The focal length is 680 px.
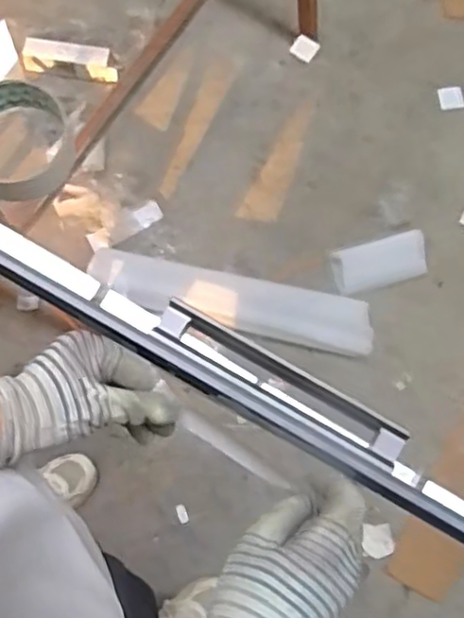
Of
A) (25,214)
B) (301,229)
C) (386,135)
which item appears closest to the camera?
(25,214)

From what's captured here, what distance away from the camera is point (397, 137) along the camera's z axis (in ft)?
5.33

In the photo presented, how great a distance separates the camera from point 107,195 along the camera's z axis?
145.2 cm

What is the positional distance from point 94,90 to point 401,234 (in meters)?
0.73

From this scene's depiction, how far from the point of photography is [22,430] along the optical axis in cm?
39.5

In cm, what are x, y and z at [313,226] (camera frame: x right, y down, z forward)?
(16.8, -16.6, 147.7)

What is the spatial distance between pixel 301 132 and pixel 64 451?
85.2 cm

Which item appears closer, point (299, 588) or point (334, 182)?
point (299, 588)

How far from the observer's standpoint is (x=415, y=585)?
124.3 cm

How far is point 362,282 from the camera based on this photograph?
142.5cm

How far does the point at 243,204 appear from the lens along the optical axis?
148.2 centimetres

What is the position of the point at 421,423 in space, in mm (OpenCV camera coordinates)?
(383, 239, 1383)

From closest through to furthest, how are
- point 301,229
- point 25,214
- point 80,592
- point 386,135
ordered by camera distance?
point 80,592, point 25,214, point 301,229, point 386,135

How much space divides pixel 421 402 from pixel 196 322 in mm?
1000

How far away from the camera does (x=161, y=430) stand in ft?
1.50

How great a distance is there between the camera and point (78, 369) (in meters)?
0.42

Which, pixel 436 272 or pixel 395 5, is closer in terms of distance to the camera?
pixel 436 272

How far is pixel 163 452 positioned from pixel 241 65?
2.845ft

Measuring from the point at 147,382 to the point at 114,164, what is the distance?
3.678ft

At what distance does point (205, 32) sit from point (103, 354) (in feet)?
4.28

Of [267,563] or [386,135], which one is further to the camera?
[386,135]

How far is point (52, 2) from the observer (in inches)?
65.93

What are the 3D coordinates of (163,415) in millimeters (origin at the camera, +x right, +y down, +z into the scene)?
(-46, 72, 446)
